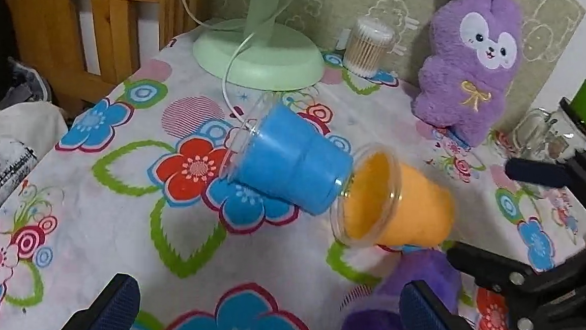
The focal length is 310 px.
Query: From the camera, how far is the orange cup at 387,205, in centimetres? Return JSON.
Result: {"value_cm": 19.5}
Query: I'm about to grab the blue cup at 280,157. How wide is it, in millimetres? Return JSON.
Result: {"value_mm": 81}
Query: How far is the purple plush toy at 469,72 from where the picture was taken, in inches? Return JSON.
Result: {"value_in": 12.2}
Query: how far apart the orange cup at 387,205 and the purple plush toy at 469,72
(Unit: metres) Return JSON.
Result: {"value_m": 0.257}
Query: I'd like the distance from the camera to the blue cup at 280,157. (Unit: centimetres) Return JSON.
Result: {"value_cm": 20.9}
